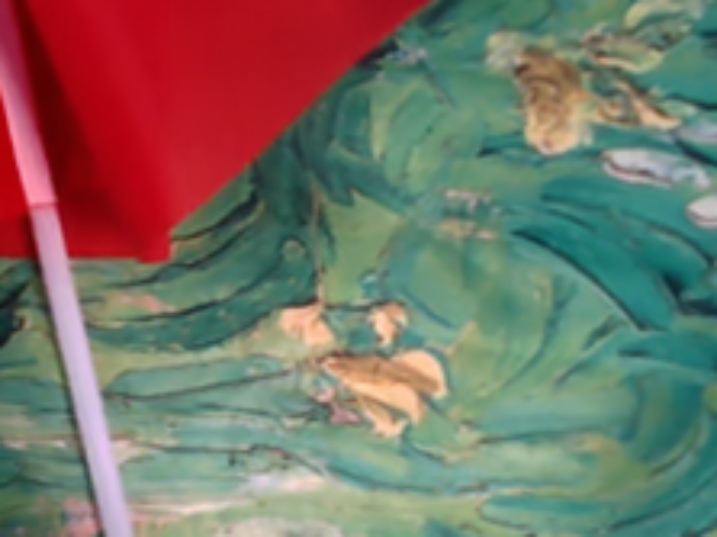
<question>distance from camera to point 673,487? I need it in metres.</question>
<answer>Approx. 0.315 m.</answer>
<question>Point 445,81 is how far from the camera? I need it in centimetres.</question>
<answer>Approx. 30.9 cm.</answer>
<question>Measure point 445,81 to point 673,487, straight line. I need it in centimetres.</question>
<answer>Approx. 9.6 cm.</answer>
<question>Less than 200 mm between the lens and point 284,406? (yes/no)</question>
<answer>No.</answer>
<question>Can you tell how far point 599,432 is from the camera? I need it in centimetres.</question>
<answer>Approx. 31.3 cm.</answer>
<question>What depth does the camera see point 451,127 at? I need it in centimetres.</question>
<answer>Approx. 30.9 cm.</answer>
